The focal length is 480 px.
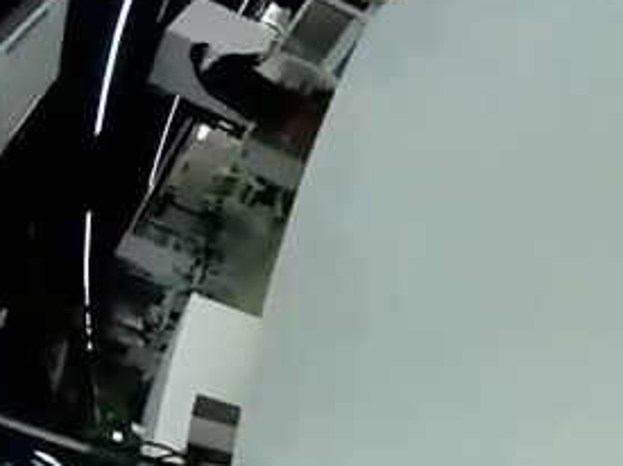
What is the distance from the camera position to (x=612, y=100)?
16.2 centimetres

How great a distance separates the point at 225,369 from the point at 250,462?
147.2 centimetres

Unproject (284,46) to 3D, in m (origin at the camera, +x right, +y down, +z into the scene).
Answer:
(-0.229, -1.124, 2.753)

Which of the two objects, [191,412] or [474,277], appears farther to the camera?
[191,412]

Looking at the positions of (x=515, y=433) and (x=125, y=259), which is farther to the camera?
(x=125, y=259)

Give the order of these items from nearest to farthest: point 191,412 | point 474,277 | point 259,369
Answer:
1. point 474,277
2. point 259,369
3. point 191,412

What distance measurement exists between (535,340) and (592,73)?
0.420 ft

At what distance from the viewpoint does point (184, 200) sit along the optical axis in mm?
5311

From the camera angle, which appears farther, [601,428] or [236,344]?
[236,344]

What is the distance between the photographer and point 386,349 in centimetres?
24.2

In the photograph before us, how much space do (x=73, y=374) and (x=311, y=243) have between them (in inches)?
205.55

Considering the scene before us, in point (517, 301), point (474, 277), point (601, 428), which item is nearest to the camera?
point (601, 428)

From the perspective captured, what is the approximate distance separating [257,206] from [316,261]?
4.414m

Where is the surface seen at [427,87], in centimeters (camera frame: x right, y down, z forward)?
(8.6, -12.2, 37.3)

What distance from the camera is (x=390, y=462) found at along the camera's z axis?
19.5cm

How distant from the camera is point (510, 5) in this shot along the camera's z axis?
12.02 inches

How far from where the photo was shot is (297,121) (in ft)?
11.306

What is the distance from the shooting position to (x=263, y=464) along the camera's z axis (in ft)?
1.171

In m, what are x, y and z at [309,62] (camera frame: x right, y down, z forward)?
(-0.072, -1.042, 2.815)

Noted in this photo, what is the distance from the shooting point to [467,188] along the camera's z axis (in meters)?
0.237

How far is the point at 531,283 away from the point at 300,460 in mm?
205

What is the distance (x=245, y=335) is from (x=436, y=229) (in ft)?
5.691

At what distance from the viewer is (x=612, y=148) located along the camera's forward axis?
151mm
